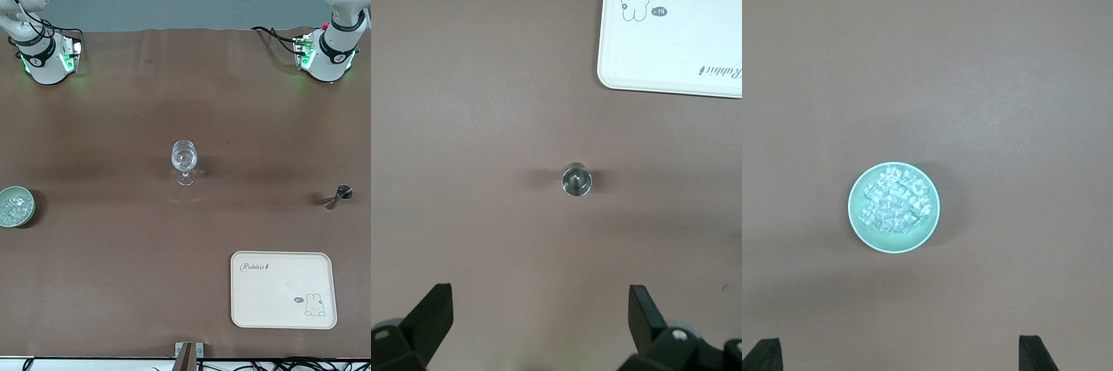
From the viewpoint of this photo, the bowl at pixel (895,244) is 0.604 m away.
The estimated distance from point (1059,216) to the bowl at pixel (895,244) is 0.264 m.
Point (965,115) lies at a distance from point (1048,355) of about 0.529 m.
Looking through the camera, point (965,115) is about 0.629 m away.
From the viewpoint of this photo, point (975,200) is 0.637 m away.
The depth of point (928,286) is 0.646 m.
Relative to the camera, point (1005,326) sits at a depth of 0.650 m.
